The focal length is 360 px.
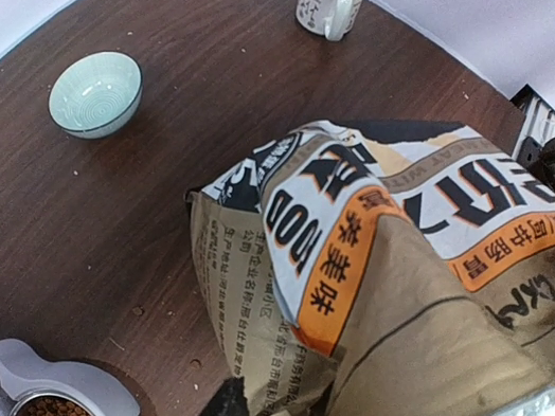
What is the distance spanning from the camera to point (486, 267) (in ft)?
0.417

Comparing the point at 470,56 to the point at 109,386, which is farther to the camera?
the point at 470,56

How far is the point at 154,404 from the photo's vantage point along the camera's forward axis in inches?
11.61

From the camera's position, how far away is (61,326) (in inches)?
12.17

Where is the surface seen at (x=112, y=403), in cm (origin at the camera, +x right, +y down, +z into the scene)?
(-14.9, 17.2, 26.2)

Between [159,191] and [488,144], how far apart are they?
1.030ft

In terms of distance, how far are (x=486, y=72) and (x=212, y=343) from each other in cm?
60.2

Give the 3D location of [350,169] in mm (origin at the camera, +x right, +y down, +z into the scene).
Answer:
(27, -14, 132)

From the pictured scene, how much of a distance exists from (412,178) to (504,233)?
6.1cm

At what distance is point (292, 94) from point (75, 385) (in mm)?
398

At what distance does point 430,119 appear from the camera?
44.4 centimetres

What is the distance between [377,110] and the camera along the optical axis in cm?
43.7

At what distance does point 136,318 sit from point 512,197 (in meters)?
0.328

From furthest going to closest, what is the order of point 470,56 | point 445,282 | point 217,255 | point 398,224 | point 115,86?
point 470,56
point 115,86
point 217,255
point 398,224
point 445,282

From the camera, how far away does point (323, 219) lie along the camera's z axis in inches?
4.99

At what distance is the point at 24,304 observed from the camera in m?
0.310

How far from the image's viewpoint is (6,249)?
0.327 metres

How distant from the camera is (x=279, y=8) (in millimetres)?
490

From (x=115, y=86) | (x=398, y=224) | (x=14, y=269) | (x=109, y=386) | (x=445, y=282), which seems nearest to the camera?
(x=445, y=282)

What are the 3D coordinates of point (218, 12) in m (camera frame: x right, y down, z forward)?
(-0.091, -0.292, 0.475)

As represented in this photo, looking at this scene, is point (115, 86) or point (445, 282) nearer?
point (445, 282)

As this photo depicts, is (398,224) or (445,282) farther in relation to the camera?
(398,224)

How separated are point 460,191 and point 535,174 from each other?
1.044 ft
